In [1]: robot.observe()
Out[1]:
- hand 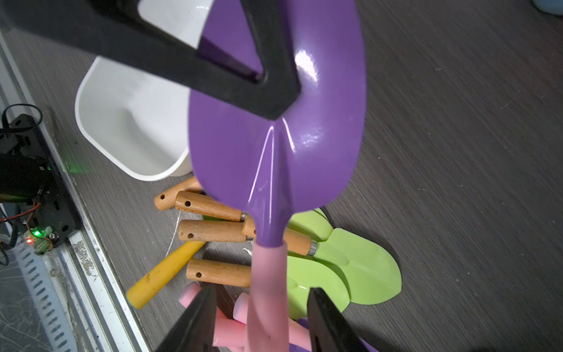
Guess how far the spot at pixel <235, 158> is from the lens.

Roughly 9.3 centimetres

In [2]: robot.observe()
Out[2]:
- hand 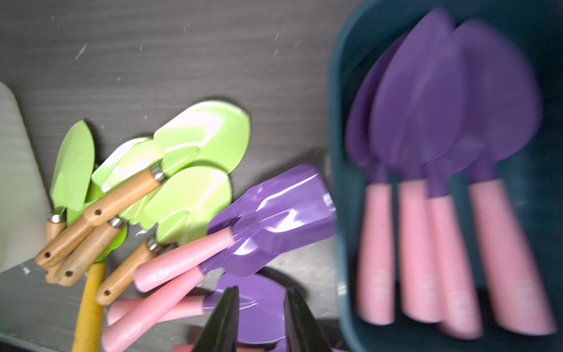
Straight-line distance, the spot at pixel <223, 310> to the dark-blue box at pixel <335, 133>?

Roughly 11.1 centimetres

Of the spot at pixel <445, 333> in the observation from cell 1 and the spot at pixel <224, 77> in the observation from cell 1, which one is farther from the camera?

The spot at pixel <445, 333> in the observation from cell 1

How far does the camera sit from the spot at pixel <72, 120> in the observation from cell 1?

Roughly 30.5 centimetres

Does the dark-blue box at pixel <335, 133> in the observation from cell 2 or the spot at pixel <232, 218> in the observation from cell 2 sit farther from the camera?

The spot at pixel <232, 218> in the observation from cell 2

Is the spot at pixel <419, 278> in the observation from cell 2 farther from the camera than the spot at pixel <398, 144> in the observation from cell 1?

No

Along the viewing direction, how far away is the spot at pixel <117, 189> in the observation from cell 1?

Roughly 29.0 centimetres

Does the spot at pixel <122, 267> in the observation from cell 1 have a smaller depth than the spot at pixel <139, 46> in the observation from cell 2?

No

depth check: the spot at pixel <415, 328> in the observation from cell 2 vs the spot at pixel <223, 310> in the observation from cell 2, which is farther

The spot at pixel <415, 328> in the observation from cell 2

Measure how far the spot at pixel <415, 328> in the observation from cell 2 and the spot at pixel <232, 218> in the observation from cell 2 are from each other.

Roughly 17.7 centimetres

